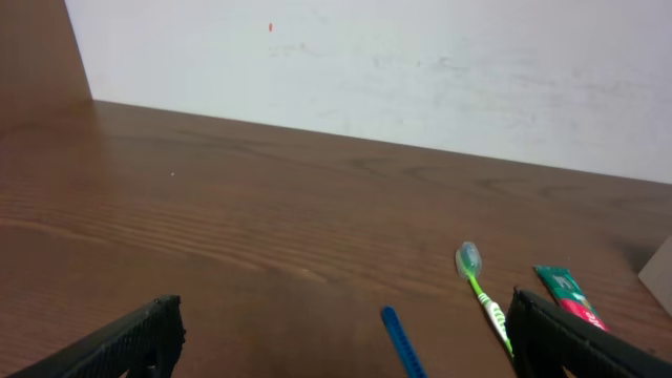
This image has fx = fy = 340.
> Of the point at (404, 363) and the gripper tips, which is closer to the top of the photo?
the gripper tips
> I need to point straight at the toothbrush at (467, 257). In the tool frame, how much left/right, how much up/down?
130 millimeters right / 140 millimeters down
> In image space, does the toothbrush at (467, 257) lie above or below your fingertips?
above
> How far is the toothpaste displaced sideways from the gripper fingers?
219 millimeters right
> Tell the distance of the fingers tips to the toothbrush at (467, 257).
282 millimeters
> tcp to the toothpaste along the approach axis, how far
187 millimeters
